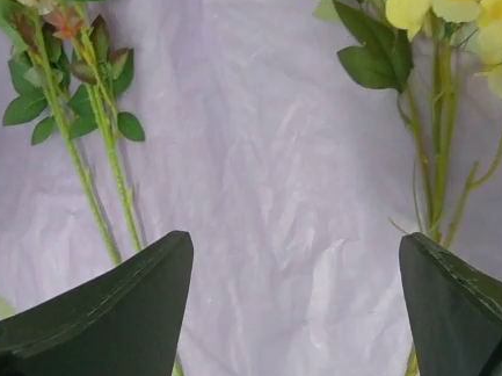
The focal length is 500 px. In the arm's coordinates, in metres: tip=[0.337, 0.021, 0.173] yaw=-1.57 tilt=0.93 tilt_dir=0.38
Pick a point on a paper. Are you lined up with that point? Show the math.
Paper: pixel (270, 166)
Where the gripper would land if lowered vertically: (428, 201)
Error right in the image ~ -0.109 m
Error up in the image ~ 0.022 m
Image right, in the arm's axes = (cos(yaw), sin(yaw)) = (cos(-1.57), sin(-1.57)) = (0.001, -1.000)
Image up, in the arm's axes = (-sin(yaw), cos(yaw)) = (1.000, 0.001)
Move = error right * image right + error up * image up = -0.109 * (0.001, -1.000) + 0.022 * (1.000, 0.001) = (0.022, 0.109) m
Target = tip + move = (0.337, 0.021) + (0.022, 0.109) = (0.359, 0.130) m
Length of the move = sqrt(0.022**2 + 0.109**2) = 0.111 m
Lined up (within 0.02 m)? 0.111 >= 0.02, so no
